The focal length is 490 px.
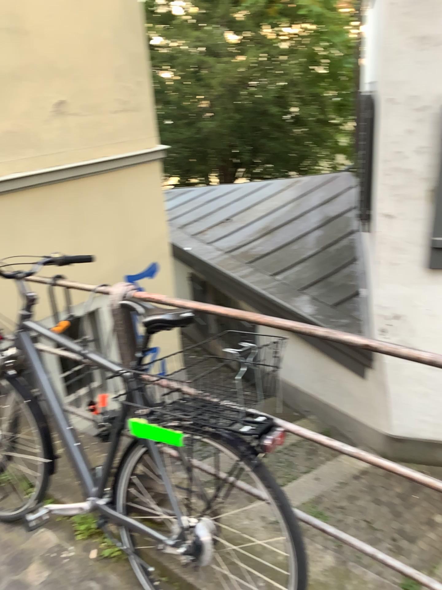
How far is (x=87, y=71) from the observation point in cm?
393

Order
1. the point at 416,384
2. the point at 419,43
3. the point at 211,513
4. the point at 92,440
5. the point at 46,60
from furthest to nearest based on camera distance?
the point at 416,384 → the point at 46,60 → the point at 419,43 → the point at 92,440 → the point at 211,513

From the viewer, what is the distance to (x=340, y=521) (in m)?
4.04

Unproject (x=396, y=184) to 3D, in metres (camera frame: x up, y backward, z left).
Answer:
(0.82, -3.68, -1.31)

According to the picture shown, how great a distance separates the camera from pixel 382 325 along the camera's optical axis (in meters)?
4.17

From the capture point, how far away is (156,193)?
474 centimetres

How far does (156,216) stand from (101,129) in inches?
39.6

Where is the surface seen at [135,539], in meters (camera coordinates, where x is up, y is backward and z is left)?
(-0.88, -1.74, 0.31)

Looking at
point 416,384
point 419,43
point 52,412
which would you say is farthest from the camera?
point 416,384

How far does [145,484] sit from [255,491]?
0.49 m

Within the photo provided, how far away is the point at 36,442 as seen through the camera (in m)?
2.35

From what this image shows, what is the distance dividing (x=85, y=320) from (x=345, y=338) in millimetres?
3651

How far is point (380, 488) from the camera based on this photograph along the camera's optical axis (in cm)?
423

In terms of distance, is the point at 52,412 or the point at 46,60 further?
the point at 46,60

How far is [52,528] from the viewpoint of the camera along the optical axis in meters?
2.02

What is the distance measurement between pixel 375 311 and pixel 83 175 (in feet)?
8.95

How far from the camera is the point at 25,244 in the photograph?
3.83 metres

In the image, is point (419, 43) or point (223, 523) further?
point (419, 43)

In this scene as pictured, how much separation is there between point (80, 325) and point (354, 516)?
293 centimetres

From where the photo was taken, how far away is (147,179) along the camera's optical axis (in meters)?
4.62

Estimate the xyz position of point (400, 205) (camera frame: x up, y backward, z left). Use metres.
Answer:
(0.67, -3.71, -1.36)

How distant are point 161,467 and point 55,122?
306 centimetres
